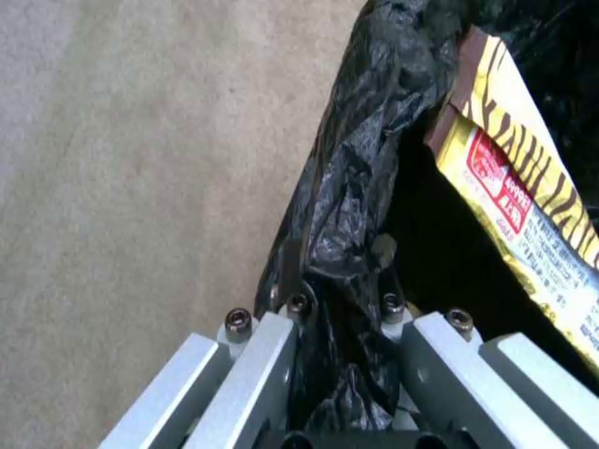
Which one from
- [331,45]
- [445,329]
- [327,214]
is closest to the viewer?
[445,329]

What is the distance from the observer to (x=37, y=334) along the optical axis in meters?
0.32

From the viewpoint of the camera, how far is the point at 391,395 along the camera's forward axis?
0.09m

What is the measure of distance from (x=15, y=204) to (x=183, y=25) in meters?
0.29

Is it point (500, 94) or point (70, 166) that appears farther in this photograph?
point (70, 166)

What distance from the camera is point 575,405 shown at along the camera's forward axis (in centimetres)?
6.4

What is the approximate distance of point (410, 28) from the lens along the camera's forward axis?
115mm

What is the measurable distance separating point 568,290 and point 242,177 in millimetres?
367

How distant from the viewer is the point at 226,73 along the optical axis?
0.47 metres

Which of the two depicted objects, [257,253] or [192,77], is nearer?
[257,253]

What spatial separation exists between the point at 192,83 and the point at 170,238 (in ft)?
0.60

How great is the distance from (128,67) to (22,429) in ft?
1.13

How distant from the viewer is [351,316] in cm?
9.1

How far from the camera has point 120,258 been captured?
358 millimetres

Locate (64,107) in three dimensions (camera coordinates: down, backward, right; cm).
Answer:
(-11.6, -38.9, -30.3)

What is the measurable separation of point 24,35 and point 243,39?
0.952 ft

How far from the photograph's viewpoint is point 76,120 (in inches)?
15.32

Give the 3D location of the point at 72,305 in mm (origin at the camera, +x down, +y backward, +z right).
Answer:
(64, -332, -249)

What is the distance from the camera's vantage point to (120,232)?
14.42 inches

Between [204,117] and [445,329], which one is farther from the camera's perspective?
[204,117]

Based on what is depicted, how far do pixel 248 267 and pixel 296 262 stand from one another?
30.0 centimetres

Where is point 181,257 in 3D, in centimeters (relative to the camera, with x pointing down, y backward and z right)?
(2.7, -37.8, -14.8)

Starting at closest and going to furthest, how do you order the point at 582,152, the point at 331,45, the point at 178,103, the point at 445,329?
the point at 445,329 → the point at 582,152 → the point at 178,103 → the point at 331,45
